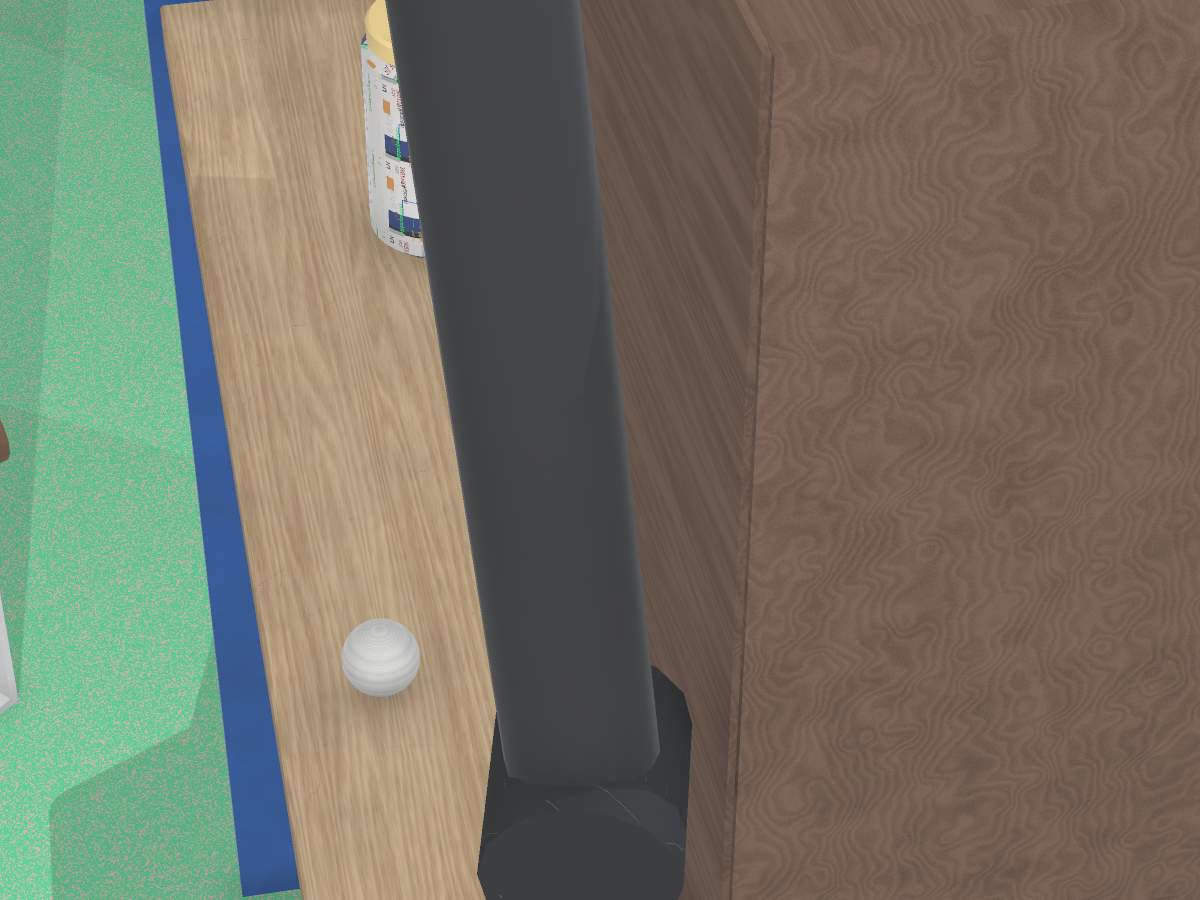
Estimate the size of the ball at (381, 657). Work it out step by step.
Real span ≈ 3.9 cm
Edges: (381, 618), (381, 696)
Span in the image = 696 - 618 = 78 px
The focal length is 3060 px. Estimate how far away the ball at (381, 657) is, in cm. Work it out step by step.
Depth = focal length * real span / span in the image = 3060 * 3.9 / 78 = 153.0 cm
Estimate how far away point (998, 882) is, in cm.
139.8
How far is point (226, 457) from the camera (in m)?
2.315
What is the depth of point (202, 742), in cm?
277.9
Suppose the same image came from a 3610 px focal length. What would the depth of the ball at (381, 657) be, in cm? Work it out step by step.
Depth = focal length * real span / span in the image = 3610 * 3.9 / 78 = 180.5 cm
